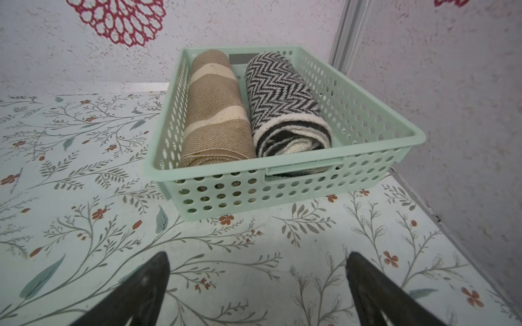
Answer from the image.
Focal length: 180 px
**Question:** Compute the x-y correction (end-effector frame, no approach) needed to point the gripper at the black-and-white zigzag knit scarf. Reply in plain English.
**Answer:** That's 31 mm right and 32 mm up.

**Question:** How far the fingers are from the shallow mint-green perforated plastic basket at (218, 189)? Reply in plain English.
**Answer:** Roughly 83 mm.

**Question:** How much farther forward along the gripper's pointing direction is the black-and-white zigzag knit scarf than the fingertips? Reply in plain English.
**Answer:** 117 mm ahead.

